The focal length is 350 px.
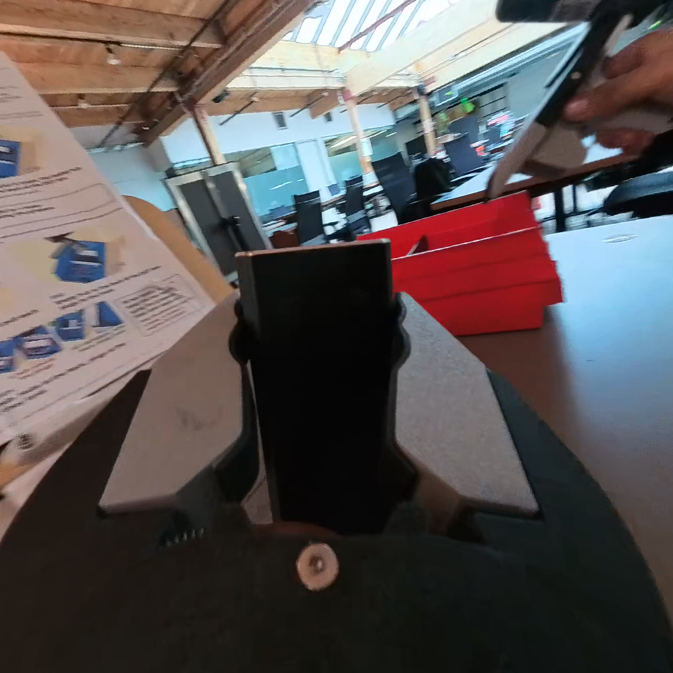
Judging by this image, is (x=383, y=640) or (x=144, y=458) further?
(x=144, y=458)

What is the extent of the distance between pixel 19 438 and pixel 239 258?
0.276 m

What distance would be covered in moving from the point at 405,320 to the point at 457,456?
0.164 feet

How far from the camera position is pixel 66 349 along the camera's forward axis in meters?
0.311

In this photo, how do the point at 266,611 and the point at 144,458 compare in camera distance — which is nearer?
the point at 266,611

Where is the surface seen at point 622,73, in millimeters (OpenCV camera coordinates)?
(223, -208, 276)

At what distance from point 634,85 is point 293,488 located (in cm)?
37.3

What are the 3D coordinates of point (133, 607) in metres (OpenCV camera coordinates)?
(-0.027, 0.036, 0.046)

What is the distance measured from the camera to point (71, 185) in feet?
1.274

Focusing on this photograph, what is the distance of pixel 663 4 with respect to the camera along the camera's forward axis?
28.8 cm

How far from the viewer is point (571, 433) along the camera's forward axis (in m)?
0.232

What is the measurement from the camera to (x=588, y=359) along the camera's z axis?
0.954 feet

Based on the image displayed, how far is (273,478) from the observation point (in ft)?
0.405

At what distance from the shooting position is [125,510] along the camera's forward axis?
0.196 feet

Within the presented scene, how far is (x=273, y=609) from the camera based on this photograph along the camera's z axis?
0.047 m

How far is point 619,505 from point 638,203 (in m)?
2.006
